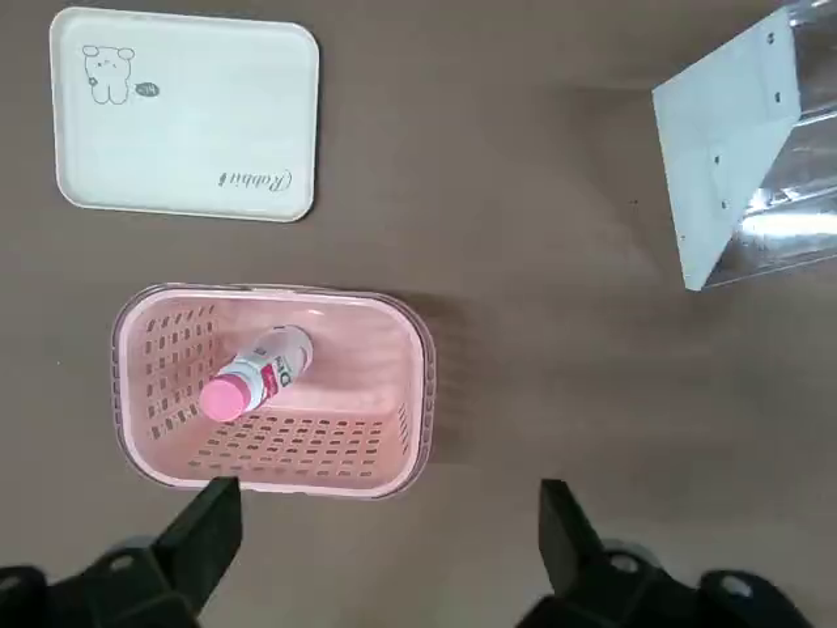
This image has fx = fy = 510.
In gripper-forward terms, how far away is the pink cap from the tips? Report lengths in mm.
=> 272
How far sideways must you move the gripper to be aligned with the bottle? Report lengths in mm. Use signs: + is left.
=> +147
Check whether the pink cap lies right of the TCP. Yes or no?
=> no
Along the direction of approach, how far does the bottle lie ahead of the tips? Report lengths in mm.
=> 321
